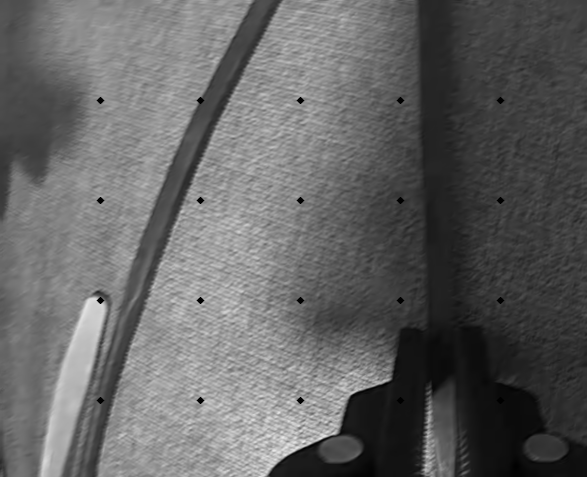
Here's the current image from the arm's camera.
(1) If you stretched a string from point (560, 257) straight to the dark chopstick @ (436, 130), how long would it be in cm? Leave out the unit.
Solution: 4.9
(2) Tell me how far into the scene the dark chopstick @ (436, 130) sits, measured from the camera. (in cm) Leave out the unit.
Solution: 14.4
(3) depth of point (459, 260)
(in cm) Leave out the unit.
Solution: 13.7
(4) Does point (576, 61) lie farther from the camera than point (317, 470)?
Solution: Yes.
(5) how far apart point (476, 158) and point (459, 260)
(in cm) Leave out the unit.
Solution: 2.8
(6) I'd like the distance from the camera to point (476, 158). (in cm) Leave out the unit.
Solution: 13.8
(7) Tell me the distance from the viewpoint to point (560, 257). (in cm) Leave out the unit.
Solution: 12.7
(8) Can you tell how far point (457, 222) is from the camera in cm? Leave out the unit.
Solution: 13.9
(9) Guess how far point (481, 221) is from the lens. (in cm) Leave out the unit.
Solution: 13.6
